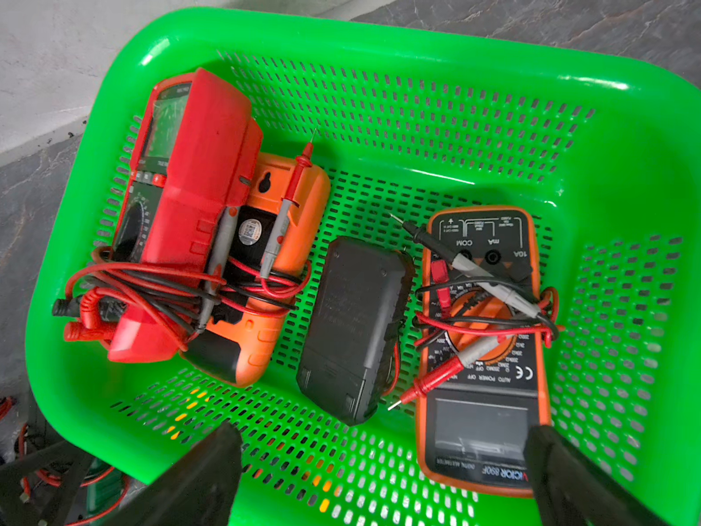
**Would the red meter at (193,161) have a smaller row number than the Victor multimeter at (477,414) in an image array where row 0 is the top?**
yes

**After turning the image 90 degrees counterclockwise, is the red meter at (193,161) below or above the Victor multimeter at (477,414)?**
below

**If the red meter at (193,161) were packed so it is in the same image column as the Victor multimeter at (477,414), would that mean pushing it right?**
yes

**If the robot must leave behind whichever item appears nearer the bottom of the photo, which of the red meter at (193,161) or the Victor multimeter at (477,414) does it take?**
the red meter

